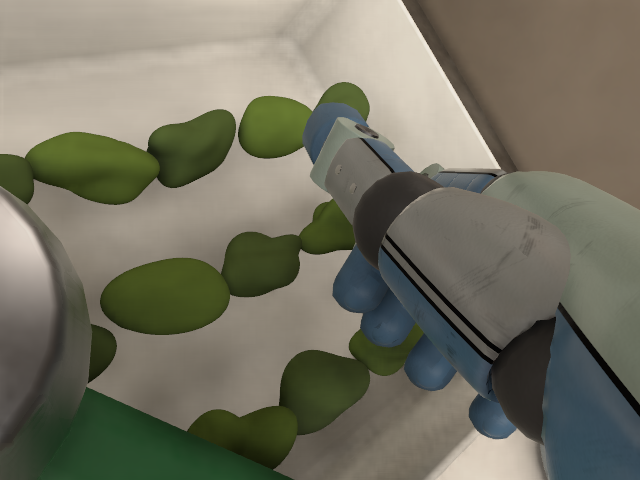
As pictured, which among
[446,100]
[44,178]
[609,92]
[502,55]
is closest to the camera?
[44,178]

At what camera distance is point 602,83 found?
1592 millimetres

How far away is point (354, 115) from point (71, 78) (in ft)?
0.47

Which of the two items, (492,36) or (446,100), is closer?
(446,100)

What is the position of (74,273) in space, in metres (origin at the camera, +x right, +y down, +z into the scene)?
(-0.043, 0.006, 0.103)

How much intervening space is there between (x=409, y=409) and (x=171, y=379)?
10.0 centimetres

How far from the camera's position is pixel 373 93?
0.909ft

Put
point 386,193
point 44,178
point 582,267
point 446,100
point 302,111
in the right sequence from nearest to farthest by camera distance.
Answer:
point 582,267 → point 386,193 → point 44,178 → point 302,111 → point 446,100

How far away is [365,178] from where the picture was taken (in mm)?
108

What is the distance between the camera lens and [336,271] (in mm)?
263

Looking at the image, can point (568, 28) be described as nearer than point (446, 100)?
No

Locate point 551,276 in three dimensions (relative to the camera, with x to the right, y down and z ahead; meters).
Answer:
(0.030, 0.005, 0.076)

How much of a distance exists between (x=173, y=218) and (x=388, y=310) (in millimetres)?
103

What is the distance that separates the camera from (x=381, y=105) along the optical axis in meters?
0.28

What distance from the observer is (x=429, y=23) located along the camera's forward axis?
1.89m

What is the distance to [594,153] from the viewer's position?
5.462ft

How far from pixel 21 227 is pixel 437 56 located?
188.5cm

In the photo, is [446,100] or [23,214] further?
[446,100]

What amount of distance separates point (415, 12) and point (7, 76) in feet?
6.01

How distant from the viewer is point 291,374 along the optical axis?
0.563ft

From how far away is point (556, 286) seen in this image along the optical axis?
0.07m

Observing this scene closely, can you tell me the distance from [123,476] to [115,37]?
0.579 ft

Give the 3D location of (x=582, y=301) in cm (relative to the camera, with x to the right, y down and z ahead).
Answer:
(3.1, 0.7, 7.0)
